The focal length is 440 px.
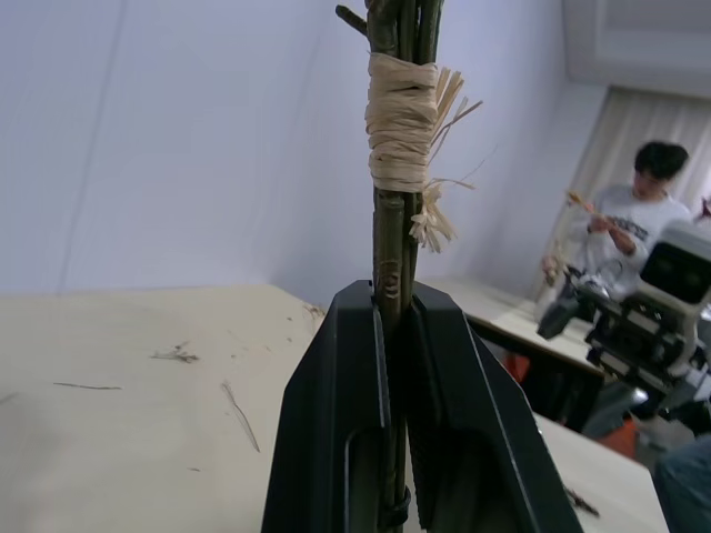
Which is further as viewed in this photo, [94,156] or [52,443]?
[94,156]

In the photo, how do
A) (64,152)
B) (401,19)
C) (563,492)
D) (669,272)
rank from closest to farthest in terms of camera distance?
(563,492), (401,19), (669,272), (64,152)

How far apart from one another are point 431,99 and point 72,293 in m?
0.594

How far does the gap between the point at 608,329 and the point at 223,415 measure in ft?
1.112

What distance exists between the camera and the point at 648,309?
0.874 feet

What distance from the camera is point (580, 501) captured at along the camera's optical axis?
20.43 inches

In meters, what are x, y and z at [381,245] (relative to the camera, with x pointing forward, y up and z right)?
(0.080, 0.004, 0.005)

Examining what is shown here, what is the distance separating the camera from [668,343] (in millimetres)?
260

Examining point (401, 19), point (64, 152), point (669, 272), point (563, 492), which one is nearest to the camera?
point (563, 492)

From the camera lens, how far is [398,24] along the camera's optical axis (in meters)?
0.077

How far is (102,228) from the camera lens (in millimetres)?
600

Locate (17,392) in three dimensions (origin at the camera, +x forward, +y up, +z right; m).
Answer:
(0.352, -0.102, -0.276)

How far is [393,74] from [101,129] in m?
0.588

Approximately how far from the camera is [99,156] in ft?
1.834

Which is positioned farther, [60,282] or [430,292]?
[60,282]

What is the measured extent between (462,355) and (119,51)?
2.009 ft

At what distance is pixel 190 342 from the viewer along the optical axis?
532 mm

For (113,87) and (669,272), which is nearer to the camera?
(669,272)

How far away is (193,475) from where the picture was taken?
0.335m

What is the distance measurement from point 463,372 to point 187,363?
18.72 inches

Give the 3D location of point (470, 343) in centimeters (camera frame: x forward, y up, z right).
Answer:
(7.3, -1.3, 1.9)

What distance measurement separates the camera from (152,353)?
479mm

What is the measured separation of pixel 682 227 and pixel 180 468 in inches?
15.22
